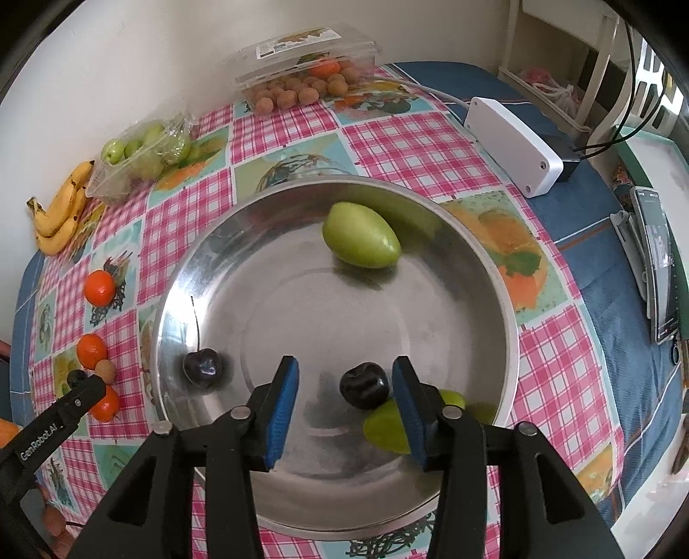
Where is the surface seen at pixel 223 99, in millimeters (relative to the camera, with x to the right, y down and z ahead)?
(-192, -314, 304)

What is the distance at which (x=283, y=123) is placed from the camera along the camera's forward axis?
0.26 m

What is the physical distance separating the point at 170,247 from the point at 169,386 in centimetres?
14.0

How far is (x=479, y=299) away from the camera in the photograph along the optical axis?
0.475 feet

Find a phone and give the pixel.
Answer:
[659,262]

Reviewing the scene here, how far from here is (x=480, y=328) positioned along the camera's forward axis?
0.470ft

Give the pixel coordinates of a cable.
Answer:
(446, 96)

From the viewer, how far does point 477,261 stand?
143 millimetres

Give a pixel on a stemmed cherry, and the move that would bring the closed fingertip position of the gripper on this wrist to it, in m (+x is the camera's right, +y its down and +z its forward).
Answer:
(202, 366), offset (-0.093, 0.010, 0.022)

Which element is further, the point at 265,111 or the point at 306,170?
the point at 265,111

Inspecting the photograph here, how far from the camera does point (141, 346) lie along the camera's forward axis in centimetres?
18.3

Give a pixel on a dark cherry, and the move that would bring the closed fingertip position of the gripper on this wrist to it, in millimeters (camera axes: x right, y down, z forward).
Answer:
[365, 385], offset (11, 12, 7)

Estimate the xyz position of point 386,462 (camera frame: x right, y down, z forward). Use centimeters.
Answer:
(2.6, 10.2, 13.6)

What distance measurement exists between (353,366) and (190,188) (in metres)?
0.25

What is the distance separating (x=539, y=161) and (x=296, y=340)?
9.65 inches

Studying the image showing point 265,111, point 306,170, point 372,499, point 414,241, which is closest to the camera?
point 372,499

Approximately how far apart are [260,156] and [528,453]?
0.30 metres

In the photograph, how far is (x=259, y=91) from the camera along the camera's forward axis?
23.2cm

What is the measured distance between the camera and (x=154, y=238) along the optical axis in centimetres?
22.3

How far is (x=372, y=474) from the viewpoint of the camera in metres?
0.13

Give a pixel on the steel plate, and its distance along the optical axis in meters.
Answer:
(452, 310), 0.162 meters

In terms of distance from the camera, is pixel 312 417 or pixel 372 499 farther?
pixel 312 417
